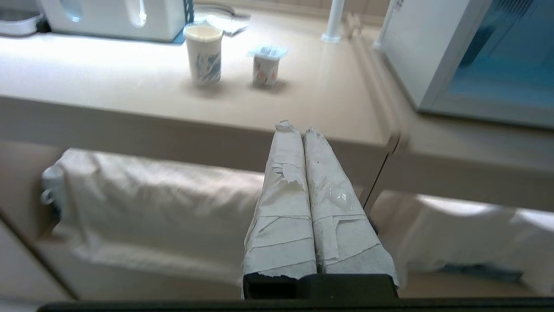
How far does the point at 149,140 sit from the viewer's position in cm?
47.3

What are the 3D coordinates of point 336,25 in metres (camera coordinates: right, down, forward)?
(0.160, -0.363, 0.782)

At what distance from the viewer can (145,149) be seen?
488mm

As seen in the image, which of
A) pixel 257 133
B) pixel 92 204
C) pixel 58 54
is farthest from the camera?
pixel 92 204

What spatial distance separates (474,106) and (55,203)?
3.339 feet

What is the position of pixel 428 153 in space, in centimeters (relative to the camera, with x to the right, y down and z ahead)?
(23.2, -0.5, 43.8)

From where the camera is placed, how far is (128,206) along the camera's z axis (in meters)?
0.77

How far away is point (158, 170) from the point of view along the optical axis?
0.78m

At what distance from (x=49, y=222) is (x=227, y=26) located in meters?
0.75

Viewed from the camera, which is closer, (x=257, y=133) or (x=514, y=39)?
(x=257, y=133)

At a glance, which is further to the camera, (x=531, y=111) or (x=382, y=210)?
(x=382, y=210)

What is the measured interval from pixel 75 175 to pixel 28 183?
0.11 m

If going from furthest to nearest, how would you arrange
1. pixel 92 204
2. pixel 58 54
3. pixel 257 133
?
pixel 92 204 → pixel 58 54 → pixel 257 133

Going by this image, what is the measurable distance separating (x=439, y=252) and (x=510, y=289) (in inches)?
10.75

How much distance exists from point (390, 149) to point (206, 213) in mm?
504

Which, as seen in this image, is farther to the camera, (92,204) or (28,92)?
(92,204)

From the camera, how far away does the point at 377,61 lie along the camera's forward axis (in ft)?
2.10

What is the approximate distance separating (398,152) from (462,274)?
0.63m

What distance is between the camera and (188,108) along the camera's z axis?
0.46m

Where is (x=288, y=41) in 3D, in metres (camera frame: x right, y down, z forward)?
(0.025, -0.307, 0.756)

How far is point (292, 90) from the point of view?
21.38 inches

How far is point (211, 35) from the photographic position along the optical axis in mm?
491

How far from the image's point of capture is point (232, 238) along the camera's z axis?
0.76m
